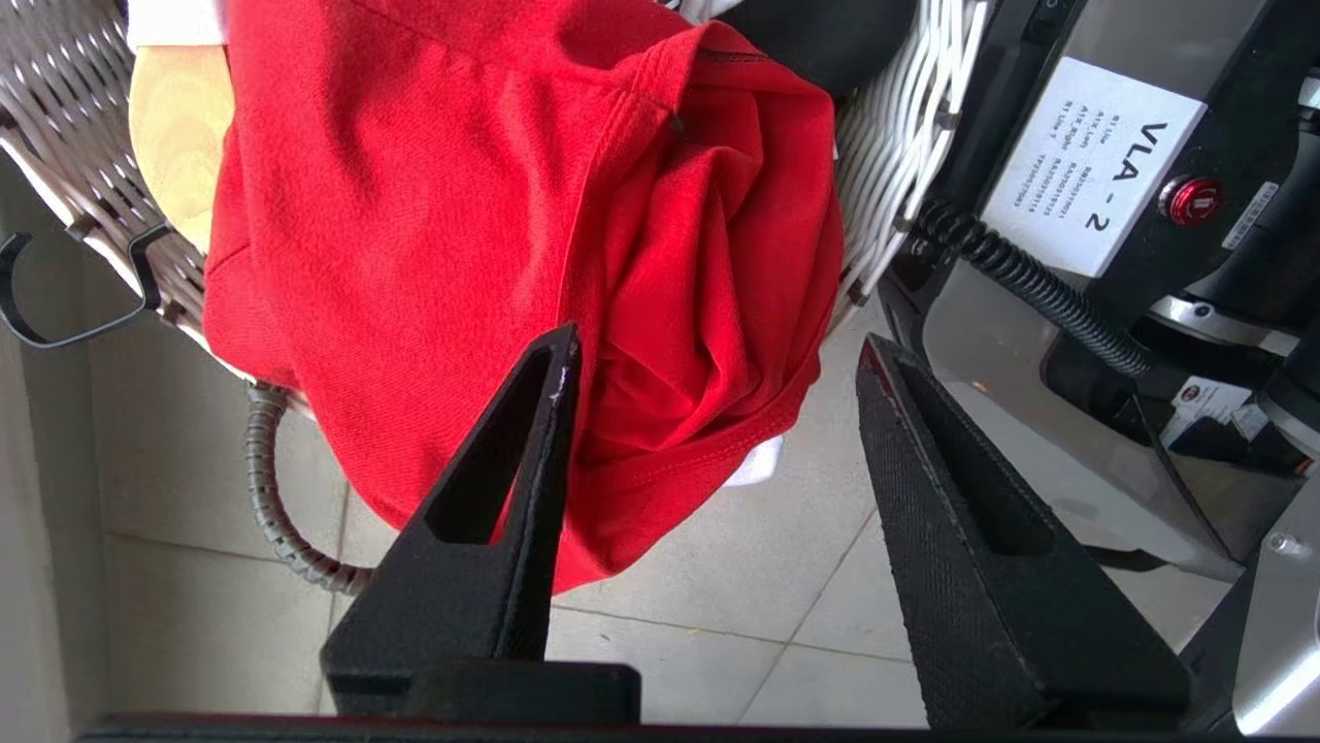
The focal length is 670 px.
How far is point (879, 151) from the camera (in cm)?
28.4
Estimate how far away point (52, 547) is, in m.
0.634
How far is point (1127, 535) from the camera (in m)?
0.511
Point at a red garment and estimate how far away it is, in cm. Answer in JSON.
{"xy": [496, 237], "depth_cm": 17.6}
